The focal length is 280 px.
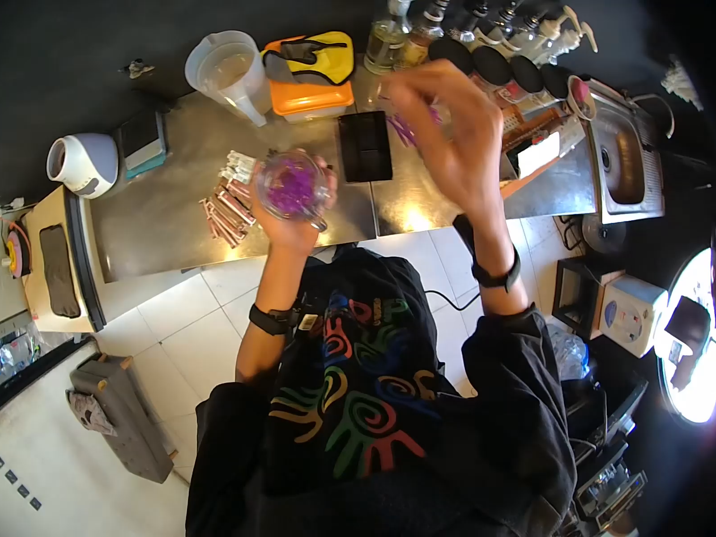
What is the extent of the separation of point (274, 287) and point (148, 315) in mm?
1600

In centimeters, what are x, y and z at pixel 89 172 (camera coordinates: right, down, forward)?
(-65.2, -24.9, 40.1)

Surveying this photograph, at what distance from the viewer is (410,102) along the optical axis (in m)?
0.15

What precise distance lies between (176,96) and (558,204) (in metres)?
1.11

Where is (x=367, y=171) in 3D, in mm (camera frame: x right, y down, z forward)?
(25, -214, 583)

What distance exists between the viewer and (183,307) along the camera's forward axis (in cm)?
136.9

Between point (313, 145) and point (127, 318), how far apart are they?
68.46 inches

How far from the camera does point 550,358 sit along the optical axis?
28.4cm

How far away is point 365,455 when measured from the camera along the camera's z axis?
0.612ft

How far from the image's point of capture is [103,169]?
1.530 ft

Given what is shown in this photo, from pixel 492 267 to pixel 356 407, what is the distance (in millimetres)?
198

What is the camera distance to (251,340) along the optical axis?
35.1cm

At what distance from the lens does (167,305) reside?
133.2cm

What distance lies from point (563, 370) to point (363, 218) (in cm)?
165.3

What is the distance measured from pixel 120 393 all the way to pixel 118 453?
28.20 inches

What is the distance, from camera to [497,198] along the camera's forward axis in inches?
8.00

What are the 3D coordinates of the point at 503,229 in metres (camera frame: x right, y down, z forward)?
(0.137, -0.036, 0.230)

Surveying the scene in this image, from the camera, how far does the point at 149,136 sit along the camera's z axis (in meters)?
0.47
